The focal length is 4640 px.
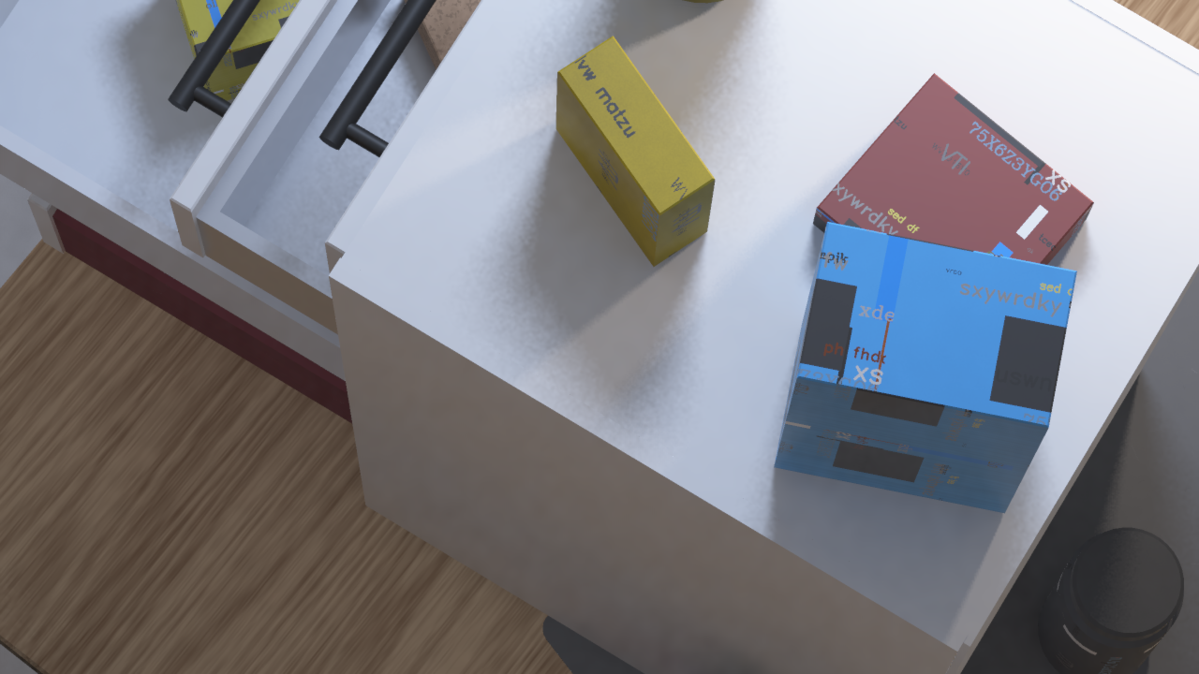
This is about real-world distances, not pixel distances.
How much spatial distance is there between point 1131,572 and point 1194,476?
175mm

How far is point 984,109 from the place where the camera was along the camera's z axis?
80.06 inches

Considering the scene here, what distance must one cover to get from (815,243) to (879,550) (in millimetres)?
138

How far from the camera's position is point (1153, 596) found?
234.4cm

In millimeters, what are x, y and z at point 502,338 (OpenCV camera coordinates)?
(-42, 1, 2006)

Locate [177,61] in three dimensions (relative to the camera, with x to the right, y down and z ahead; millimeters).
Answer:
(-212, -139, 2336)

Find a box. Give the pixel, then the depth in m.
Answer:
(956, 183), 1.996 m

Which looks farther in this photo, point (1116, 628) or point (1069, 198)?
point (1116, 628)

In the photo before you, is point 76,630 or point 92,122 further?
point 76,630

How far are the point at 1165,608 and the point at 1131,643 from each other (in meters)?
0.028

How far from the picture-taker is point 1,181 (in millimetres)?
3515

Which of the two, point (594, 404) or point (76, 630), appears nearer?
point (594, 404)

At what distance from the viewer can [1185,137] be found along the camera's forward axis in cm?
203.2

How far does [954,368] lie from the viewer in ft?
6.002

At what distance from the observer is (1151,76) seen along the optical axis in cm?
203.8

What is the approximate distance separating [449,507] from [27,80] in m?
0.303

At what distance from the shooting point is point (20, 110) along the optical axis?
2328mm

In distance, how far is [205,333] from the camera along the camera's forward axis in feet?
7.880
